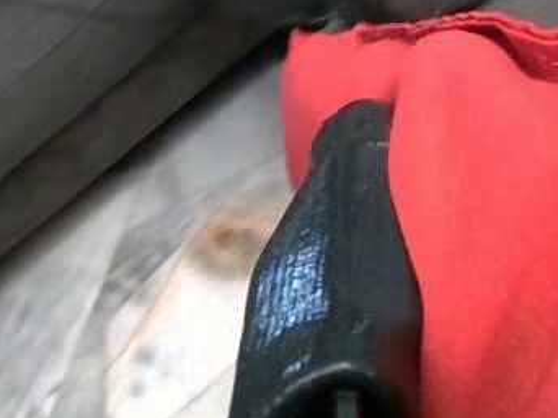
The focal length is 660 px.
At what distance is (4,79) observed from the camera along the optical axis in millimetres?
982

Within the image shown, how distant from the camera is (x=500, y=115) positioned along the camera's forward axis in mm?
69

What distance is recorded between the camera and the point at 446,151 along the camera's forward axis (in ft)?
0.22

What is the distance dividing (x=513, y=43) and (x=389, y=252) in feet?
0.16

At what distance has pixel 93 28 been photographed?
3.259 feet

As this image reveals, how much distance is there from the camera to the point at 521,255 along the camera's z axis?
0.06 metres

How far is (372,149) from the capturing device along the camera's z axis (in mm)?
69

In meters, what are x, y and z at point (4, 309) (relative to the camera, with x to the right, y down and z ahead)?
(-0.482, 0.172, 1.233)

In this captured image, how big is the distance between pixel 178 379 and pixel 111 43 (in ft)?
1.67

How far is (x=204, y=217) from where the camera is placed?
3.719ft

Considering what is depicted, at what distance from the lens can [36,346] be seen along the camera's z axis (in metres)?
1.14

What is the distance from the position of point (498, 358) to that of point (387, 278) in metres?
0.01

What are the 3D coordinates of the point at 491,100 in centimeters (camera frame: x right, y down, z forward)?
(2.4, -1.2, 7.1)

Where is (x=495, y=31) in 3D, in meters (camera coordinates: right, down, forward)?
(0.033, -0.027, 0.096)

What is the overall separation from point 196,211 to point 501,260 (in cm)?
110.3

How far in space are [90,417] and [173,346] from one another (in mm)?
153

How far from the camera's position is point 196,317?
1.03 metres
